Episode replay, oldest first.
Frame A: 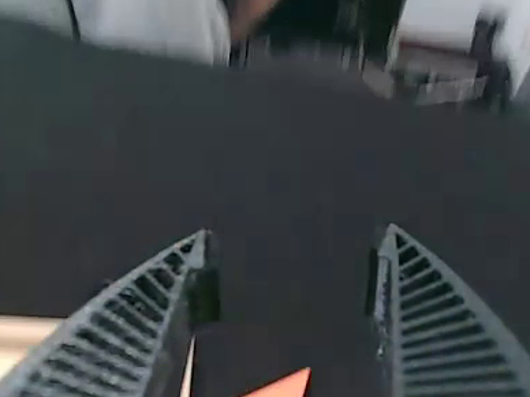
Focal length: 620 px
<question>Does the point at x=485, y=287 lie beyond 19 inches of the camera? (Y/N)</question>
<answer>N</answer>
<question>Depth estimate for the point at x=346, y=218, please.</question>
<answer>15.1 inches</answer>
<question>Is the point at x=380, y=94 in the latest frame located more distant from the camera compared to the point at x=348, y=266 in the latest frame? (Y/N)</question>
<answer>Y</answer>
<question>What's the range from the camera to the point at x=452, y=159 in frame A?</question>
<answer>16.8 inches</answer>
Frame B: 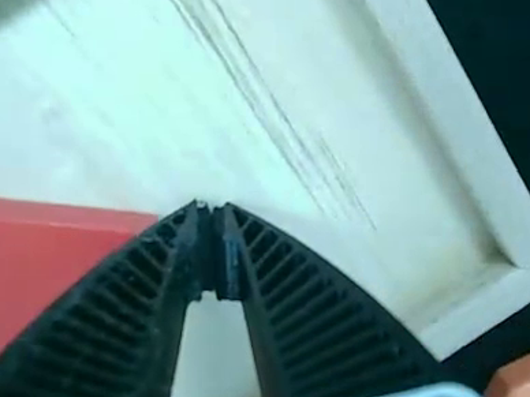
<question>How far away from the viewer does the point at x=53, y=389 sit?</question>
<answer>3.4 inches</answer>
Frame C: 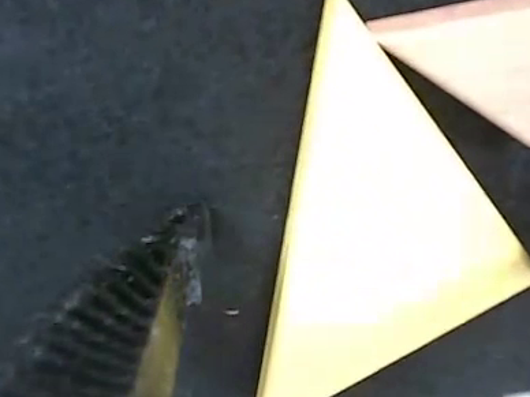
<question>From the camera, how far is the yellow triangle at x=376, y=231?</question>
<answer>4.5 inches</answer>
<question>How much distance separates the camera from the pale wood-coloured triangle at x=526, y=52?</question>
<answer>3.8 inches</answer>
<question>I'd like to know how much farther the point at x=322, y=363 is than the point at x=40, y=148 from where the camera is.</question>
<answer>1.0 inches</answer>
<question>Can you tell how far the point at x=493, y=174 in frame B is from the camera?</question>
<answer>5.1 inches</answer>
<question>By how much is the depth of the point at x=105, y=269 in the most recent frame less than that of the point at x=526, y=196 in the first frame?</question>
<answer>12.2 inches</answer>
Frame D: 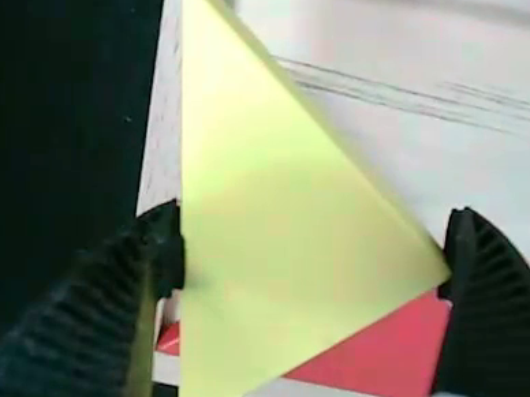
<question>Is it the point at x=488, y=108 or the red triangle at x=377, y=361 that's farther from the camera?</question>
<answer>the red triangle at x=377, y=361</answer>
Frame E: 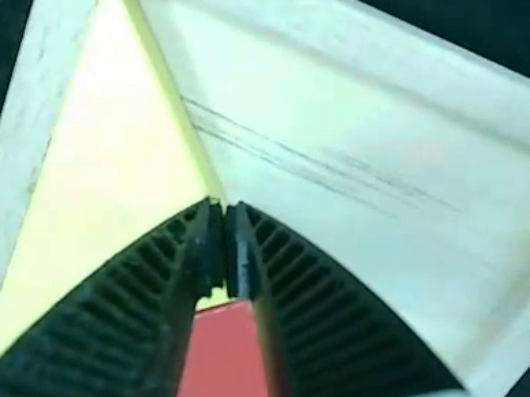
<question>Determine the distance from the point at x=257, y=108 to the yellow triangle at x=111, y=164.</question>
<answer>1.2 inches</answer>
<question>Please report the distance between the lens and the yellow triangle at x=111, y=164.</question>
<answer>4.7 inches</answer>
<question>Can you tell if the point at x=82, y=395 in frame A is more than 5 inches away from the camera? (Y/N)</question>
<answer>N</answer>
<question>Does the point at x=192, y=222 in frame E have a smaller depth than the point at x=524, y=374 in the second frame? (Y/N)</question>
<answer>Y</answer>
